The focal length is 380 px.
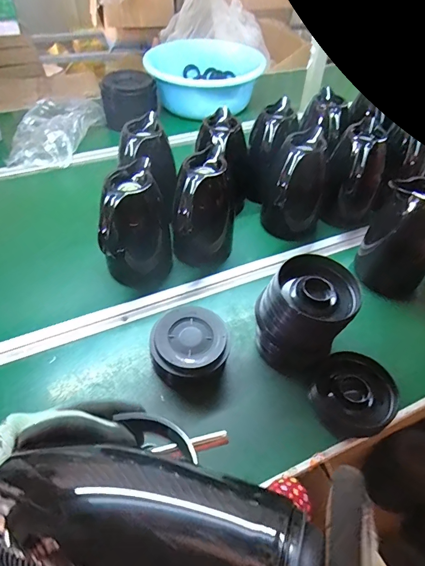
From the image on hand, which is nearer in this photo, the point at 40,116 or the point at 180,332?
the point at 180,332

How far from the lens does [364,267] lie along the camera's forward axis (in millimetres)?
750

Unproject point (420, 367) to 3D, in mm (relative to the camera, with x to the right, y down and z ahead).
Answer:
(350, 142, 638)

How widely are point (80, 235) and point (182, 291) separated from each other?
28.1cm

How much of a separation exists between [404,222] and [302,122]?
1.291 feet

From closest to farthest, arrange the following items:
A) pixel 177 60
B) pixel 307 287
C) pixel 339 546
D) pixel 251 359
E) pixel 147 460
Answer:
pixel 339 546, pixel 147 460, pixel 307 287, pixel 251 359, pixel 177 60

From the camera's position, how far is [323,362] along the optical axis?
0.616 meters

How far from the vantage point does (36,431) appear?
27.6cm

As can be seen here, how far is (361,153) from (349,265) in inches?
8.87

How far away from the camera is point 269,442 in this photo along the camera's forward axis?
574 millimetres

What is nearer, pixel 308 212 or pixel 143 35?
pixel 308 212

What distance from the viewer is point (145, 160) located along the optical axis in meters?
0.651

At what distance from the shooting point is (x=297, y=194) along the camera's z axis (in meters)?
0.765

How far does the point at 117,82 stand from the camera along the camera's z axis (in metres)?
1.078

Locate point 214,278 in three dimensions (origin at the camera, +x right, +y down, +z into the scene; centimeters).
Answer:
(0.4, -0.8, 74.1)

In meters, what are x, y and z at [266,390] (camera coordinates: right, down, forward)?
(0.087, 0.174, 0.617)

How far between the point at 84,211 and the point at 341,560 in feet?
2.721

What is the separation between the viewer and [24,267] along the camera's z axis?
78.0 centimetres

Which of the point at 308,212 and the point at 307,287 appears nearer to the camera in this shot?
the point at 307,287

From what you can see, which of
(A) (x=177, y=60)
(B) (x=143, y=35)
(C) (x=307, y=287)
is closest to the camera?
(C) (x=307, y=287)

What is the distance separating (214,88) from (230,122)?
438 mm

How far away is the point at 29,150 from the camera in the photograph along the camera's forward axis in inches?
38.48

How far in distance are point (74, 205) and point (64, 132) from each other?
221 mm
